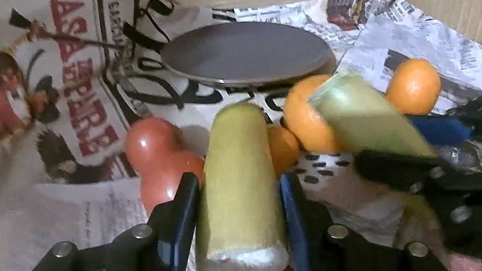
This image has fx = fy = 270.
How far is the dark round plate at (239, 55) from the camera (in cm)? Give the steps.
Actual span ≈ 19.1 cm
Edge pixels: (161, 56), (332, 52)
Span in the image = sqrt((332 - 161)^2 + (56 - 52)^2) = 171 px
Distance = focal length * actual span / span in the image = 270 * 19.1 / 171 = 30.2 cm
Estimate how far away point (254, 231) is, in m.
0.087
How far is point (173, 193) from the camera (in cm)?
13.6
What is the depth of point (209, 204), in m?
0.101
